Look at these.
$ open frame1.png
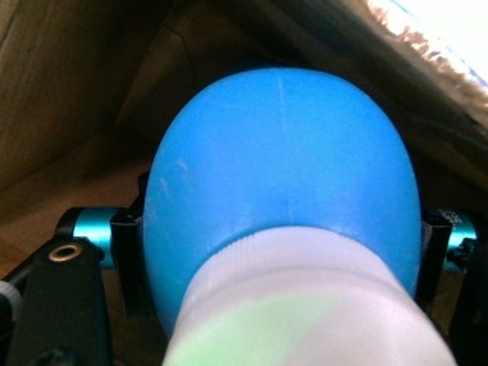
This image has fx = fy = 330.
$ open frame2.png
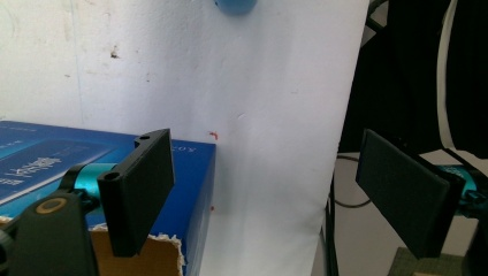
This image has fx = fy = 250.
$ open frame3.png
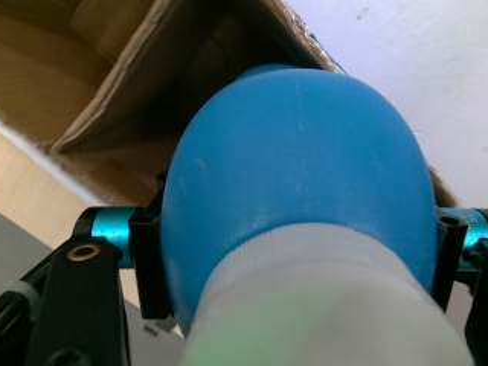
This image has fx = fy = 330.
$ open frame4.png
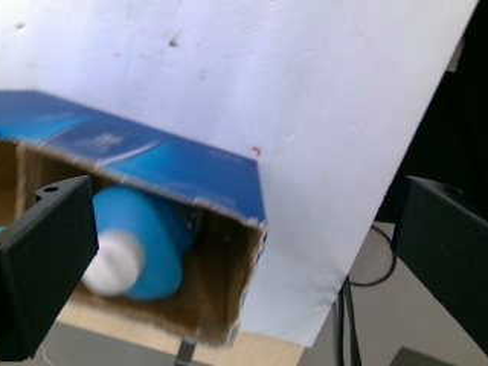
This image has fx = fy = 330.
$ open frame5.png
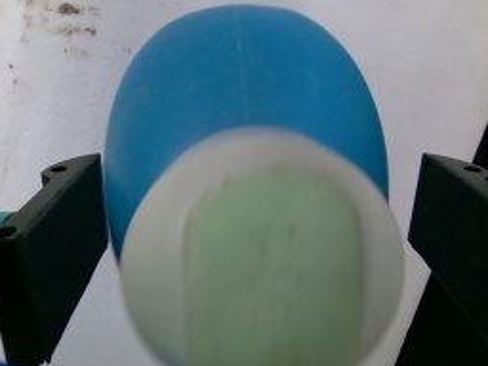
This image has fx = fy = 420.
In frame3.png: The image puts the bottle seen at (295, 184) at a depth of 0.071 meters.
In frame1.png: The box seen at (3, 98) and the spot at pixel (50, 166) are 0.061 meters apart.
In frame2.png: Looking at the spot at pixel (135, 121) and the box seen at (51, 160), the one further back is the spot at pixel (135, 121).
